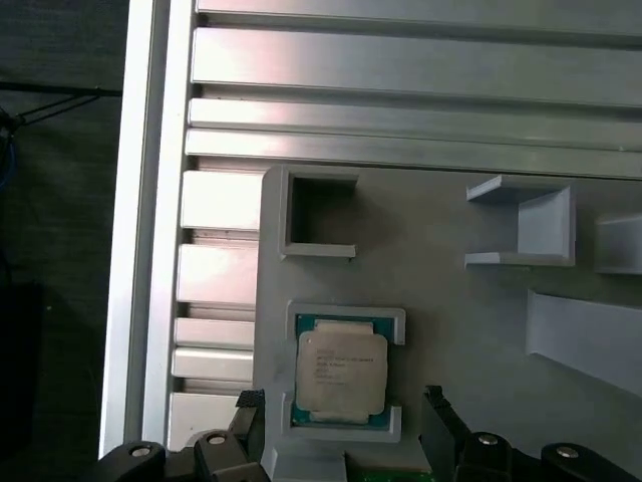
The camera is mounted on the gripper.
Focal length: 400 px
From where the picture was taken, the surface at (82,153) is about 43 inches away.
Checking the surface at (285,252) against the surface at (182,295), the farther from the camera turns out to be the surface at (182,295).
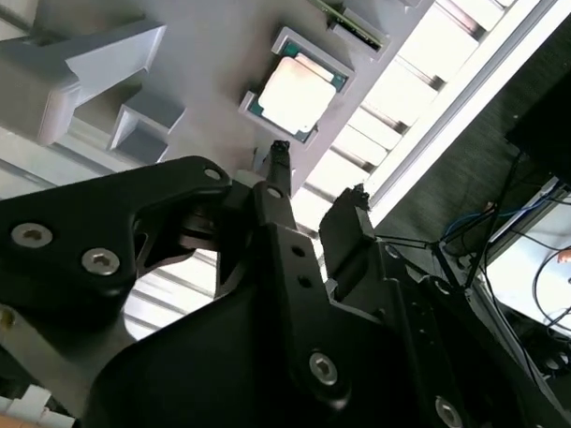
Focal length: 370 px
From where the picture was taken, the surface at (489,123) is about 45 inches away.
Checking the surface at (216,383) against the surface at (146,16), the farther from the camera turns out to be the surface at (146,16).
